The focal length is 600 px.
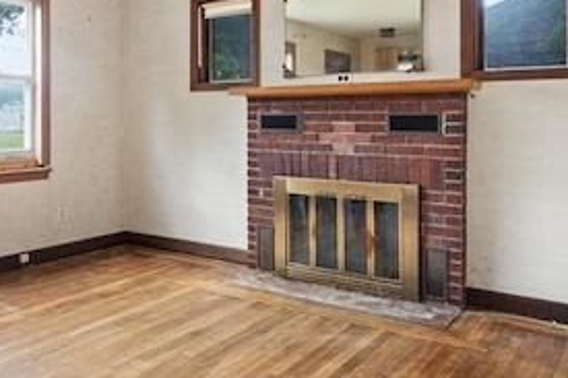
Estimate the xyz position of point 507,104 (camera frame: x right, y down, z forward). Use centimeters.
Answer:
(136, -56, 425)

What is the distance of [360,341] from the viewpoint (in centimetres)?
359

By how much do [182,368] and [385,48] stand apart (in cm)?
271

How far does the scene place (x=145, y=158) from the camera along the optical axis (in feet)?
18.4

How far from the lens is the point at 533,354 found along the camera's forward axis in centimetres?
364

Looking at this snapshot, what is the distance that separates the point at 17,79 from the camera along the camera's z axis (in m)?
4.57

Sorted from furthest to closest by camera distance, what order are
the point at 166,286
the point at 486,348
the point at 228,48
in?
the point at 228,48 > the point at 166,286 > the point at 486,348

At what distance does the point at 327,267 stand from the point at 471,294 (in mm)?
936

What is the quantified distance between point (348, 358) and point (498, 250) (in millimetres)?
1522

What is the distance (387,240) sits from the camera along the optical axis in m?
4.53

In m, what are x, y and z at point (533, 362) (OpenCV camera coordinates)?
(1.19, 0.85, 3.51)

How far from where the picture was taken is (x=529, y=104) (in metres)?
4.18

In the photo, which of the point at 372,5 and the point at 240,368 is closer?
the point at 240,368

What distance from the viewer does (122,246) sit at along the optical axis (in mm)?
5662

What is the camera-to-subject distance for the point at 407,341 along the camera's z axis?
12.0 ft

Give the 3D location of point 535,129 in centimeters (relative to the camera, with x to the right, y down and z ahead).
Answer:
(149, -40, 419)

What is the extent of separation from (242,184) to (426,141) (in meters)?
1.54

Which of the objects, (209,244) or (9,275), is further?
(209,244)

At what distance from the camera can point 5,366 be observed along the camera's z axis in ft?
9.28

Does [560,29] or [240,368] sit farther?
[560,29]

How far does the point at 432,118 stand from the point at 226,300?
1840 mm

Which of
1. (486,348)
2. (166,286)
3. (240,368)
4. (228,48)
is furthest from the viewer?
(228,48)

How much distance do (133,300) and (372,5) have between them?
271cm
